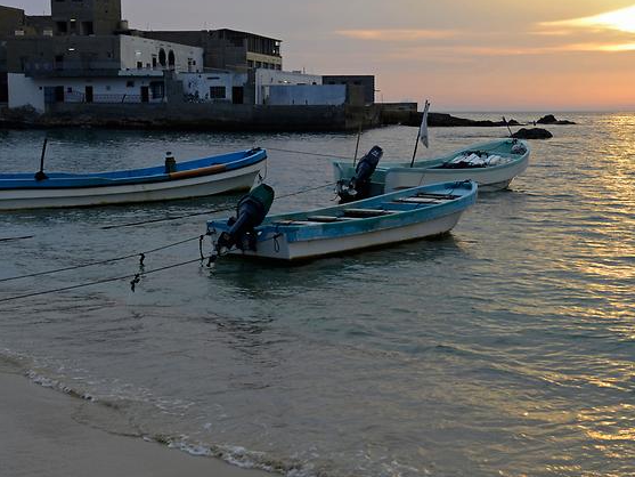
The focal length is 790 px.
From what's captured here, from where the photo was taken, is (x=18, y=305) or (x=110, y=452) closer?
(x=110, y=452)

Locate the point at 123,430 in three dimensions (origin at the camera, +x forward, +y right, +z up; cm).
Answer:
(720, -175, -174)

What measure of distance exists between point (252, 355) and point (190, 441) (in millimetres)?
2855

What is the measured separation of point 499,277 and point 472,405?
7483 mm

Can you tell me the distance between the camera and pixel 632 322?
38.5 feet

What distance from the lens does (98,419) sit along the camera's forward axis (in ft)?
24.5

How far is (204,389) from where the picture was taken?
27.6ft

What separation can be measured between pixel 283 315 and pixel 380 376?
338cm

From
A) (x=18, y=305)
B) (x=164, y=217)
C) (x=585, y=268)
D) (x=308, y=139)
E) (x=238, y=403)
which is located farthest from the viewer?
(x=308, y=139)

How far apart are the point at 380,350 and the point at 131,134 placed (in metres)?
66.9

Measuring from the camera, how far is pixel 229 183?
28.8 meters

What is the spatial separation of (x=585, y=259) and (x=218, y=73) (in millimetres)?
65540

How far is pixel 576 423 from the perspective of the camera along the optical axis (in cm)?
753

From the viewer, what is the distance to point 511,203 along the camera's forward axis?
94.2 feet

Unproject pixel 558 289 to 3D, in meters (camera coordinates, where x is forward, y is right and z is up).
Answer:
(14.01, 4.31, -0.91)

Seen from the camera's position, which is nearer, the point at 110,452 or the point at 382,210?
the point at 110,452

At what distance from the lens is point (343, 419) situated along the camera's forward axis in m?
7.49

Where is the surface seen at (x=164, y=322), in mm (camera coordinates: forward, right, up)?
(11480, -2198, -1211)

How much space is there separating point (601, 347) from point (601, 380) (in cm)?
148

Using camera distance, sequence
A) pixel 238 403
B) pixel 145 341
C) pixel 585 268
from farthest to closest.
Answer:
pixel 585 268
pixel 145 341
pixel 238 403

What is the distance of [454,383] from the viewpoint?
28.5 ft

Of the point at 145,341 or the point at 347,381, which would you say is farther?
the point at 145,341

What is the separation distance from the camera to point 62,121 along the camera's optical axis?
79.1 m
